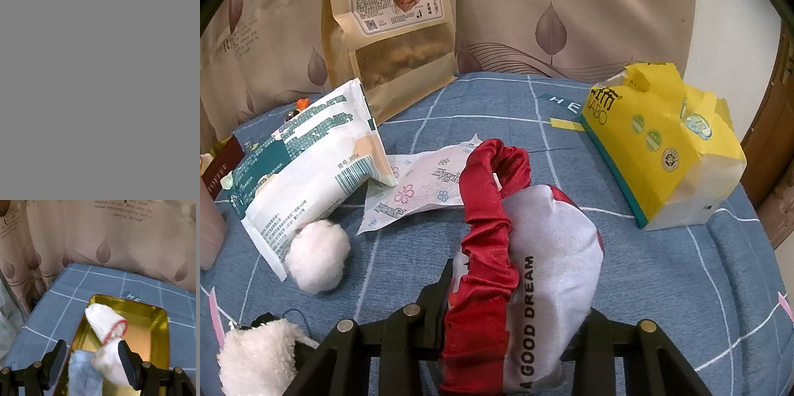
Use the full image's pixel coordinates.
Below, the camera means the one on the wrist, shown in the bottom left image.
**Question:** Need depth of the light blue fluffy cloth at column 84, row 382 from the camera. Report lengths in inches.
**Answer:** 5.7 in

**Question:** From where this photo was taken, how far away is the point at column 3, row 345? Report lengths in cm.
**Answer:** 41.9 cm

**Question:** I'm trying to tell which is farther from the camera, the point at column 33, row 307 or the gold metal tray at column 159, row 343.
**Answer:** The point at column 33, row 307

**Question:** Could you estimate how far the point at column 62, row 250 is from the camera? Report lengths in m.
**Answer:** 0.396 m

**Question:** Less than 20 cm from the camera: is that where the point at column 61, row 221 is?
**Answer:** No

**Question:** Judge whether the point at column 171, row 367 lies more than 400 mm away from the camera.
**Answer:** No

